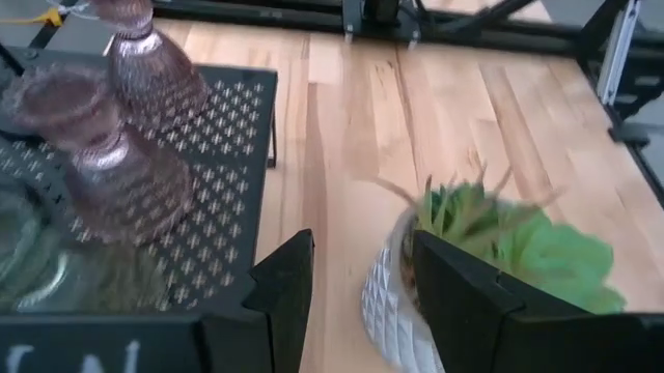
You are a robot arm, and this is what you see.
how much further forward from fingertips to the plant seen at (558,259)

3.2 inches

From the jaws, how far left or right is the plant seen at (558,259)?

5.0 inches right

